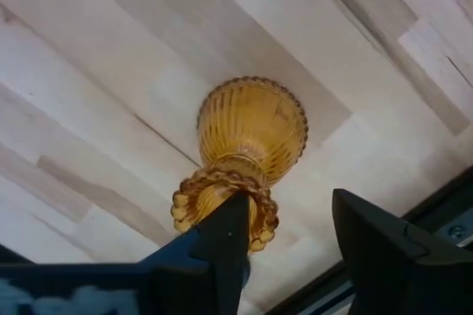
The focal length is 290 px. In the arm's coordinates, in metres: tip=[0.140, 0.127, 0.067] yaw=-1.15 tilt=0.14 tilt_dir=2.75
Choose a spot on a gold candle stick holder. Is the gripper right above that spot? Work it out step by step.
Gold candle stick holder: at (252, 129)
Where the gripper would land: (299, 149)
Gap right in the image ≈ -0.023 m
Gap up in the image ≈ 0.014 m
Image right, in the arm's axes = (cos(yaw), sin(yaw)) = (cos(-1.15), sin(-1.15)) = (0.408, -0.913)
Image up, in the arm's axes = (-sin(yaw), cos(yaw)) = (0.913, 0.408)
Move = gap right × image right + gap up × image up = -0.023 × (0.408, -0.913) + 0.014 × (0.913, 0.408) = (0.003, 0.027) m
Goal = tip + move = (0.140, 0.127) + (0.003, 0.027) = (0.143, 0.154) m
Length of the move = √(0.003² + 0.027²) = 0.027 m
Lined up (within 0.02 m)? 0.027 ≥ 0.02, so no
